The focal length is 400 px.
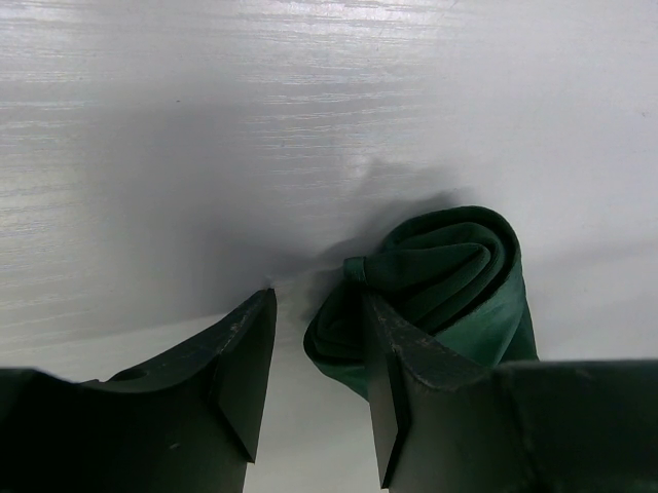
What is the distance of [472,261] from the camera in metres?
0.147

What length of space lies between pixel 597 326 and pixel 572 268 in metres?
0.084

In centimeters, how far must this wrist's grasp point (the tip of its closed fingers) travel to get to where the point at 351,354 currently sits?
2.8

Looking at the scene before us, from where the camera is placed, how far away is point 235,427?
9.0 centimetres

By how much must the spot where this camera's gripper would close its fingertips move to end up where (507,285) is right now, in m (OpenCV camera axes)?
(0.072, -0.004, 0.003)

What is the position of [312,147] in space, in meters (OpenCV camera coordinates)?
(-0.006, -0.032, 0.124)

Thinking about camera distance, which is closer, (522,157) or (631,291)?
(522,157)

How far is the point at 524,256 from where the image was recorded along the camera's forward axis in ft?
0.645

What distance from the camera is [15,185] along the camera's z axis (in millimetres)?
101

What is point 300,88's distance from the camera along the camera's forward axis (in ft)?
0.371

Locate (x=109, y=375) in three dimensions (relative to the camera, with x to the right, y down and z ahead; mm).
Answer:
(-80, 45, 144)

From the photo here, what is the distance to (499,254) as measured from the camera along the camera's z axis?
150 mm

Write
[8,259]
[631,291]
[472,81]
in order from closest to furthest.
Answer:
[8,259] → [472,81] → [631,291]

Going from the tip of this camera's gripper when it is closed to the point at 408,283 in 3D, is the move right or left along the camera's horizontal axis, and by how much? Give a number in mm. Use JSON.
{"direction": "right", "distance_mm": 34}

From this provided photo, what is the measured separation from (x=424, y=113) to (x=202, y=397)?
10.9 centimetres

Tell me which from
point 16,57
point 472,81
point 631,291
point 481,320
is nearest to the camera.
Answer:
point 16,57

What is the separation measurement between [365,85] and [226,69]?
0.041m

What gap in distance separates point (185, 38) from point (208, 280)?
74mm

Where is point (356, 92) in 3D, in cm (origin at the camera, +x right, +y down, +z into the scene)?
(0.7, -4.8, 12.0)

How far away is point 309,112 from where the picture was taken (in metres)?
0.118

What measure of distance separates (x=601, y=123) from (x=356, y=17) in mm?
121

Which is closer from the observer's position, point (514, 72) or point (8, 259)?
point (8, 259)

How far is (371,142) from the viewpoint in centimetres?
13.1

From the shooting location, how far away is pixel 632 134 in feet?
0.576

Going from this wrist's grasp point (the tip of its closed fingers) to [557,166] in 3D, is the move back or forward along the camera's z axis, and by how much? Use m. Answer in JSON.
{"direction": "forward", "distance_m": 0.020}

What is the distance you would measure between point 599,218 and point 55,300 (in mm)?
237

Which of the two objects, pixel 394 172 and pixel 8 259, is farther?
pixel 394 172
